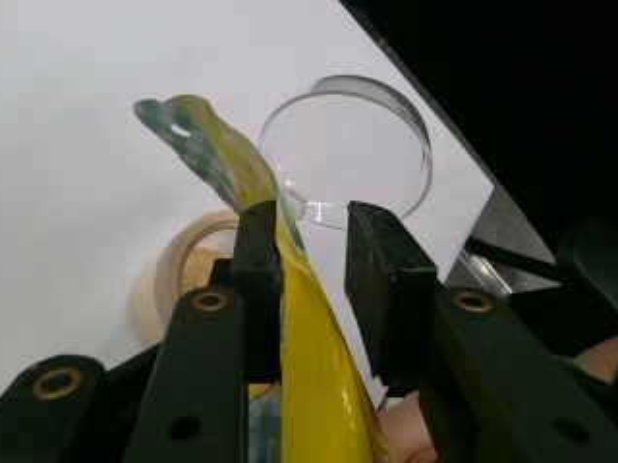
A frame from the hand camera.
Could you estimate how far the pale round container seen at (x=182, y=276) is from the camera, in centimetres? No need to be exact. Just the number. 20
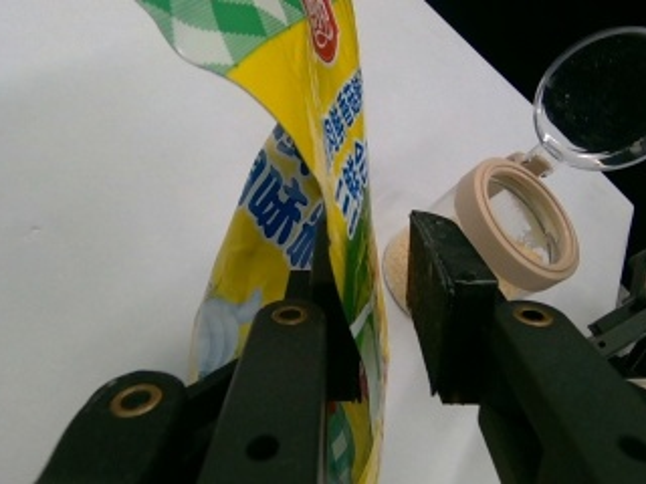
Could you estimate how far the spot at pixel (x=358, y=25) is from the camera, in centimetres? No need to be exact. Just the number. 43
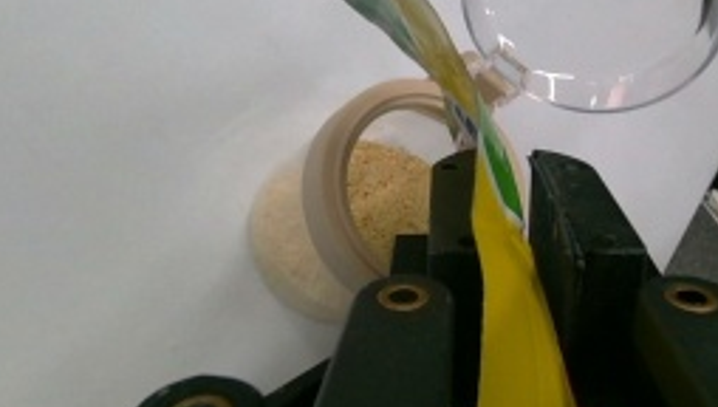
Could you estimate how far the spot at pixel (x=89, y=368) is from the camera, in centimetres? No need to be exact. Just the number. 24
